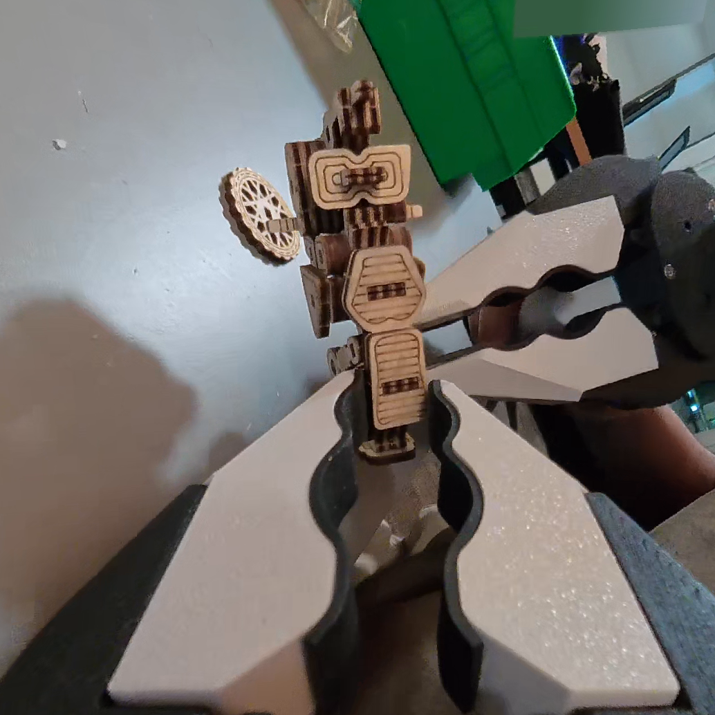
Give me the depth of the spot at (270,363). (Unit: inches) 7.0
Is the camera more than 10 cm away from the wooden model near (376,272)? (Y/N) Y
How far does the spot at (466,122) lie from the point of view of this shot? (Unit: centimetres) 39.9
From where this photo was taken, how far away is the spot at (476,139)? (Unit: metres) 0.401
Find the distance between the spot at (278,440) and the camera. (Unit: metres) 0.107
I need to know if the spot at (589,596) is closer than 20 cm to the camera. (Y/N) Y
